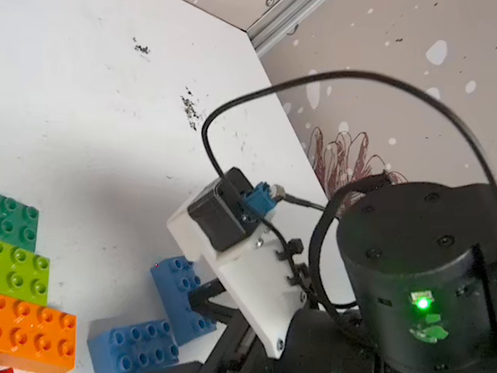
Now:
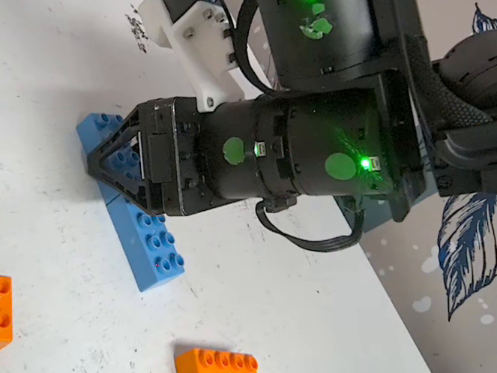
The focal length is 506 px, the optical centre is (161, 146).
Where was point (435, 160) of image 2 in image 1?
moved
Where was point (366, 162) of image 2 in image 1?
moved
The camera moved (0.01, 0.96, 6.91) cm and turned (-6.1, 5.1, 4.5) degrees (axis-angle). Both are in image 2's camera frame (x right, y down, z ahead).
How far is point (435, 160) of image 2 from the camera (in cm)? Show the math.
Match in image 1: it moved, so can't triangulate
Depth ≈ 22.8 cm
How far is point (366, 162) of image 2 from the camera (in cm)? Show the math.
Match in image 1: it moved, so can't triangulate
Depth ≈ 24.8 cm
